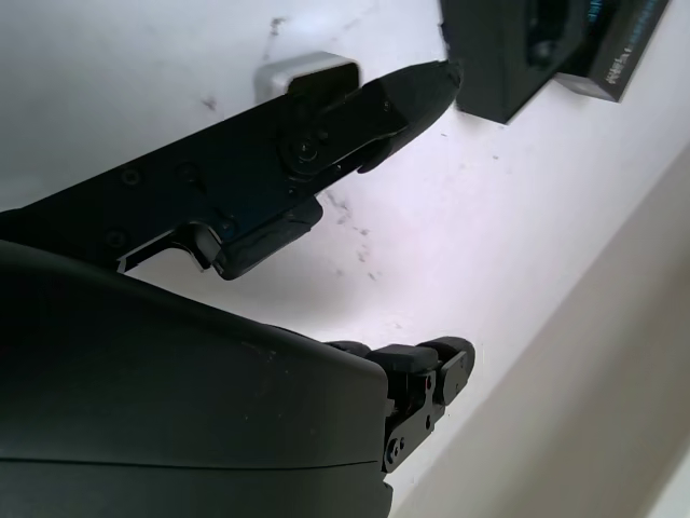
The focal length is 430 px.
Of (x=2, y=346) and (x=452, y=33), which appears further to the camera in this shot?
(x=452, y=33)

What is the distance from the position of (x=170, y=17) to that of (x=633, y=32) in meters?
0.35

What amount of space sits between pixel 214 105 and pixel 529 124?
275 mm

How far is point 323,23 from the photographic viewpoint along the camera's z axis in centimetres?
19.3

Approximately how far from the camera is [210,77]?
6.64 inches

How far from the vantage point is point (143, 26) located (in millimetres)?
148

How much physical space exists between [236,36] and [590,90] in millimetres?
308

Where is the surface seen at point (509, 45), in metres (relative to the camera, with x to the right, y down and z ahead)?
(0.084, -0.115, 0.227)

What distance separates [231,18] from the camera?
0.544ft

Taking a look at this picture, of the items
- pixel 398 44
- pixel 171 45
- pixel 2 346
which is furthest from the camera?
pixel 398 44

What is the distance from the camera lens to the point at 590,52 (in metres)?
0.30

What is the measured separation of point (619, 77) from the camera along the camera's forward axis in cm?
34.6

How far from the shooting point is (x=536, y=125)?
1.178 ft

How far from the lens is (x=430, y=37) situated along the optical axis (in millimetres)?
238

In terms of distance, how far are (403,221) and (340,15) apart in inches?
5.38

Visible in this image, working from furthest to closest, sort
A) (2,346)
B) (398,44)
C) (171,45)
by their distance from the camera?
(398,44) → (171,45) → (2,346)

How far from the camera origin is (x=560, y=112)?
1.238 ft

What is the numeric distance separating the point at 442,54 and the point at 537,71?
61 millimetres

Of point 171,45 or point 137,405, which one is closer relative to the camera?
point 137,405

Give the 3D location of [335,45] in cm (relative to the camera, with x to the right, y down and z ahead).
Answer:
(-0.9, -10.3, 20.2)

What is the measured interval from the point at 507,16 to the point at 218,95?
151mm

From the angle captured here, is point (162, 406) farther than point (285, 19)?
No

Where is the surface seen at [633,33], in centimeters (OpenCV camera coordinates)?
(21.9, -17.7, 32.8)
